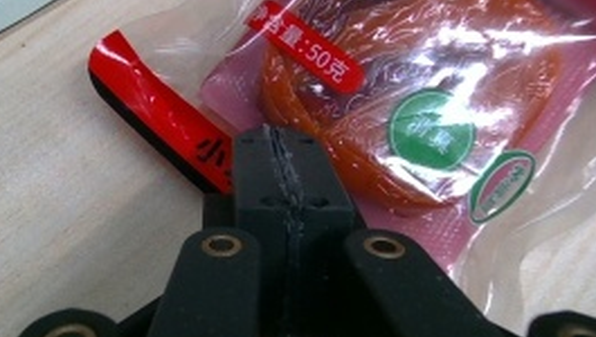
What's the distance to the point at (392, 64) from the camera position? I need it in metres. 0.115 metres
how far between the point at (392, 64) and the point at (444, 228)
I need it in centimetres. 3.9 centimetres
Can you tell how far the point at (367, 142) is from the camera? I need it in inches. 4.0 inches
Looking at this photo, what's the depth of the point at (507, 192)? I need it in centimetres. 10.9 centimetres
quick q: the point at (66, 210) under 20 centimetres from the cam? yep
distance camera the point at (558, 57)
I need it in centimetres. 12.2 centimetres
